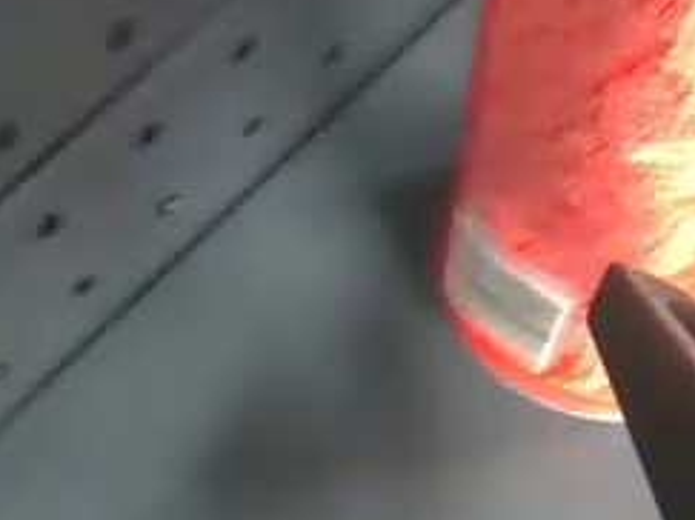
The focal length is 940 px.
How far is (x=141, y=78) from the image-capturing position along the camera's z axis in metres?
0.161

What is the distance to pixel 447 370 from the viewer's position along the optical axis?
193 millimetres

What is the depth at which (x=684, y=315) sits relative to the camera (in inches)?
4.66

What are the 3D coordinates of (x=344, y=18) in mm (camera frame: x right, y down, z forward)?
(-2, -50, 204)

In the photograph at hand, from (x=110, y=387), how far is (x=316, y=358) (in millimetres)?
43

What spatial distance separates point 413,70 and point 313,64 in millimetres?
36

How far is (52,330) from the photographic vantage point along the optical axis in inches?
7.09

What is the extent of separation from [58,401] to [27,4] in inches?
3.47

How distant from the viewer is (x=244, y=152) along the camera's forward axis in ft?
0.659

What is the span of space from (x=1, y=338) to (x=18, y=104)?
0.051 meters

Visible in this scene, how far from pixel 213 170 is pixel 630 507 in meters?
0.103

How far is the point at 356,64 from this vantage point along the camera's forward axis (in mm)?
218

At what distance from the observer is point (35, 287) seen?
0.552 ft

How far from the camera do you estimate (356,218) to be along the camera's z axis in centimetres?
21.0

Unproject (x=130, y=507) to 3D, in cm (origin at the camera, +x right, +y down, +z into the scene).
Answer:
(-4.2, 4.8, 17.6)

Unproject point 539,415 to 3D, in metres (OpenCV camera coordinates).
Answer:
(0.036, 0.030, 0.188)

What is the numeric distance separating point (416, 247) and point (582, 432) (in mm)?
50

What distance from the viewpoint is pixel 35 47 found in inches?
5.37
